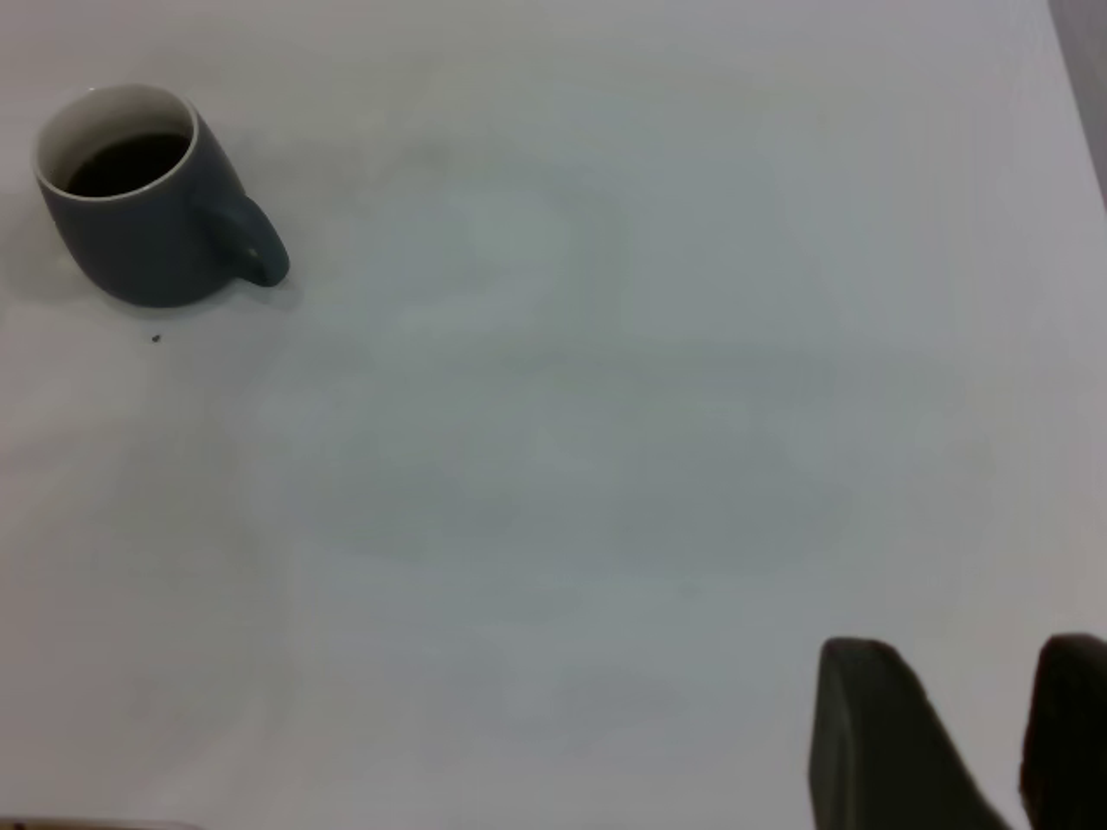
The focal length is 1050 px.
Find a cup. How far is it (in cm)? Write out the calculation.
Position in the image: (146, 234)
Edge pixels: (73, 258), (227, 159)
Span in the image = √((227 − 73)² + (258 − 159)²) = 183 px
Actual span ≈ 9.8 cm
Distance = focal length × actual span / span in the image = 1050 × 9.8 / 183 = 56.2 cm
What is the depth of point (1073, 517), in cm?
51.6
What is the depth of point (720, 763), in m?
0.460
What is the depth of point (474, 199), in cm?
61.3
